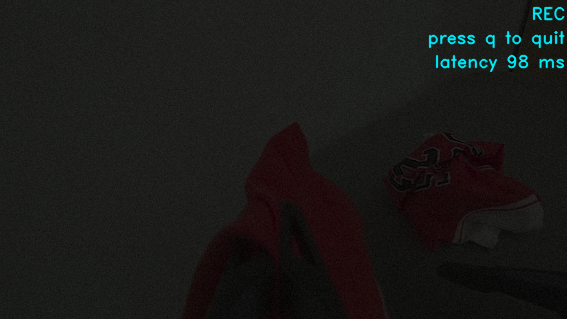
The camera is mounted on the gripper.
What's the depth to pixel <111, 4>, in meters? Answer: 0.423
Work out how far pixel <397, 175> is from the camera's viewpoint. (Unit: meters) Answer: 0.506
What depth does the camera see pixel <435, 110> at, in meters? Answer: 0.917
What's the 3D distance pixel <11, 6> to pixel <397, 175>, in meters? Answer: 0.500
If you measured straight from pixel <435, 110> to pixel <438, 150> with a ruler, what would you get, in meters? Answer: 0.505
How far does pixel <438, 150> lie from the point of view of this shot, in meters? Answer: 0.462
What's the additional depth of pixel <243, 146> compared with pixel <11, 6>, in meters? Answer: 0.297
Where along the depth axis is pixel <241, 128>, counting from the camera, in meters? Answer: 0.633
